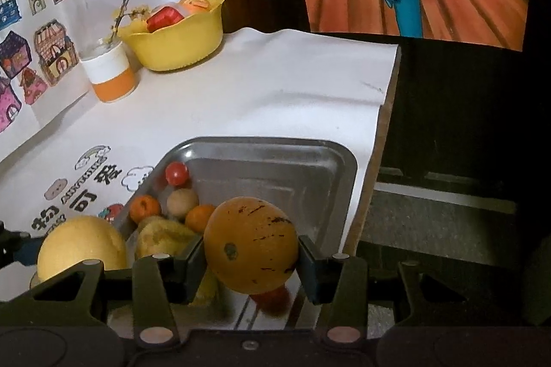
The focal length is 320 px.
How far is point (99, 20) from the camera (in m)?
0.52
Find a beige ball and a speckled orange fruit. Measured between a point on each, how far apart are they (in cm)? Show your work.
Beige ball: pixel (182, 201), depth ≈ 27.3 cm
Speckled orange fruit: pixel (250, 242), depth ≈ 12.3 cm
Gap in the image plane ≈ 5.9 cm
Depth gap = 27.3 − 12.3 = 15.0 cm
Straight-line distance = √(gap in the image plane² + depth gap²) = √(5.9² + 15.0²) = 16.1 cm
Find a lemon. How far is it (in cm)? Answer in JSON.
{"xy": [83, 248], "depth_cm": 15.3}
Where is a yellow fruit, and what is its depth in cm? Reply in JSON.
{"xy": [162, 235], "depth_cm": 20.3}
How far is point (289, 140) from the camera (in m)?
0.31
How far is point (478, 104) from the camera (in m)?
0.72
